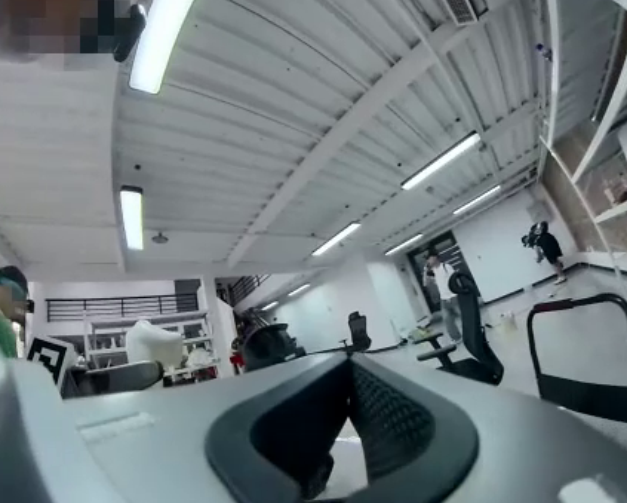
### Checking: how far is the spot at <392, 92> from my camera right now?
Close to 4.9 ft.

### Which of the spot at <334, 175> and the spot at <223, 257> is at the front, depth-wise?
Closer: the spot at <334, 175>

### Camera distance of the spot at <166, 251>?
The depth is 10.9 ft.

